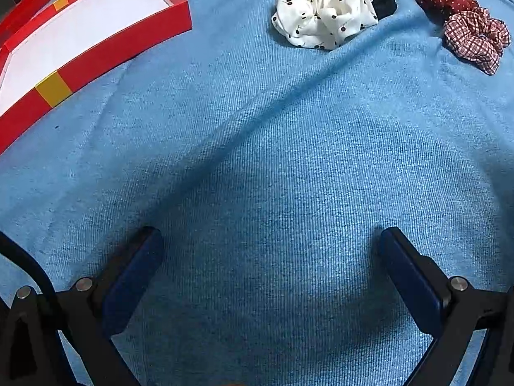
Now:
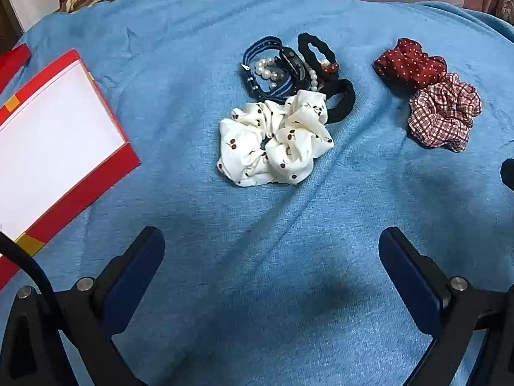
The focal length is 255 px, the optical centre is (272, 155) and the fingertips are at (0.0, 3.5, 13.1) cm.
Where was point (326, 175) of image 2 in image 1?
[370, 45]
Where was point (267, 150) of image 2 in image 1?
[319, 12]
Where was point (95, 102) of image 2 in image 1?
out of view
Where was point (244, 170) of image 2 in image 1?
[296, 25]
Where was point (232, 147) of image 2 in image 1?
[288, 4]
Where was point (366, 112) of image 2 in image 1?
[406, 14]
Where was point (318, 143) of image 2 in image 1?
[365, 10]
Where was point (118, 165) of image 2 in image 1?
[173, 22]
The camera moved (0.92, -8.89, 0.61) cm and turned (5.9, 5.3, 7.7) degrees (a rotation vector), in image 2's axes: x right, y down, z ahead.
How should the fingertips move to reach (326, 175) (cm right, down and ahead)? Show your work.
In image 1: (370, 45)
Lens distortion: too large to triangulate
Depth ~ 17.9 cm
Right of the camera = (x - centre x) * depth / focal length = (326 - 272) * 17.9 / 255 = 3.8 cm
Down from the camera = (y - centre y) * depth / focal length = (175 - 155) * 17.9 / 255 = 1.4 cm
From the fingertips = (right, down, depth) - fingertips = (3.8, 1.4, 17.9) - (0.0, 3.5, 13.1) = (3.8, -2.1, 4.8) cm
If I closed now, would that point be between the fingertips? no
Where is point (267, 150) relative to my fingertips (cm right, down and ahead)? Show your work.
In image 1: (319, 12)
Lens distortion: too large to triangulate
Depth ~ 16.9 cm
Right of the camera = (x - centre x) * depth / focal length = (267 - 272) * 16.9 / 255 = -0.3 cm
Down from the camera = (y - centre y) * depth / focal length = (150 - 155) * 16.9 / 255 = -0.3 cm
From the fingertips = (right, down, depth) - fingertips = (-0.3, -0.3, 16.9) - (0.0, 3.5, 13.1) = (-0.3, -3.8, 3.8) cm
If I closed now, would that point be between the fingertips? no
